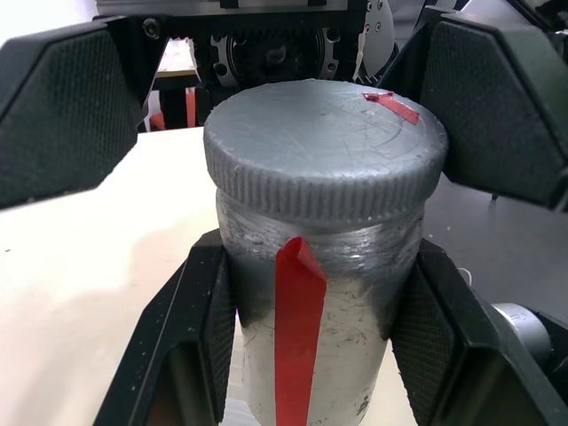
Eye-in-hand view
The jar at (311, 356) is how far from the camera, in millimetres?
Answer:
74 mm
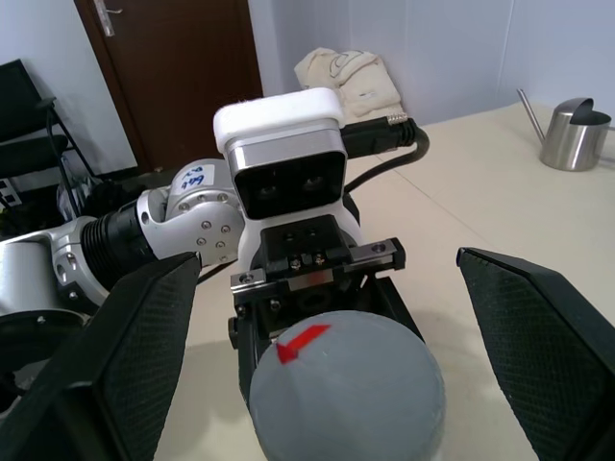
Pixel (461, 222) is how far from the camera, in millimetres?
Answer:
485 mm
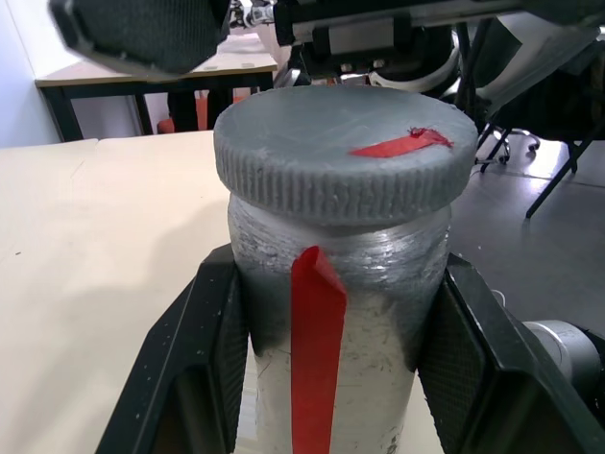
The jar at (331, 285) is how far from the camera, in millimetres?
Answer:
62 mm
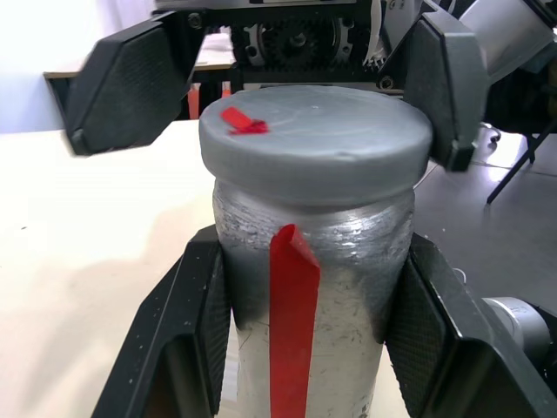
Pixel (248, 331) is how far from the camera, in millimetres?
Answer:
80 mm
